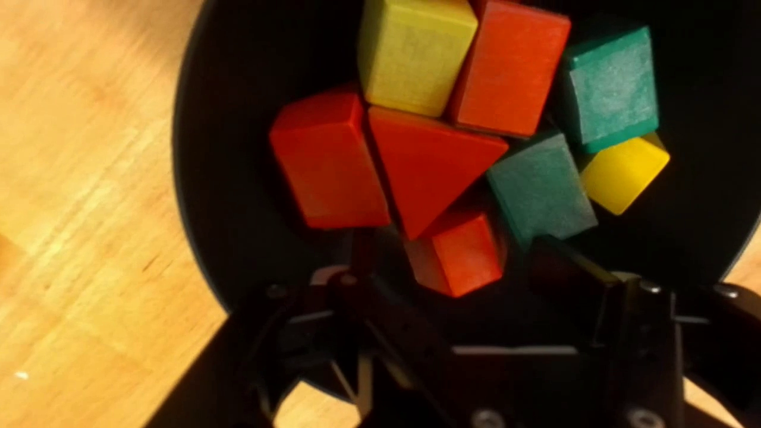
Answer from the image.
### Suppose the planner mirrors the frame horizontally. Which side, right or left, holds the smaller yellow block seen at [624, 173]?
left

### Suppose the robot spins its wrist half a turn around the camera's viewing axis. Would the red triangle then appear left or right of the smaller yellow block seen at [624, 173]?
right

